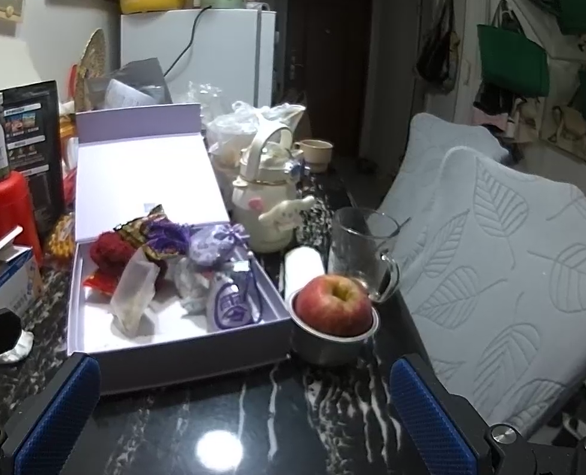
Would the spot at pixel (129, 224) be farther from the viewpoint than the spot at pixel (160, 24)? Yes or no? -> no
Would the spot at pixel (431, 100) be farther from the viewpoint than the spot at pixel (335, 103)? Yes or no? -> no
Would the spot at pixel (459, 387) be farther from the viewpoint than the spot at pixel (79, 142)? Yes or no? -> no
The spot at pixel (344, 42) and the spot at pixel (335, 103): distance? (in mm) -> 703 millimetres
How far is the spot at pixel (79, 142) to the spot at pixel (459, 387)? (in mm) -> 720 millimetres
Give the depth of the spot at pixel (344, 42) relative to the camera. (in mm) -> 3530 millimetres
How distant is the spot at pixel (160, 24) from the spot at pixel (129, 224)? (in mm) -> 890 millimetres
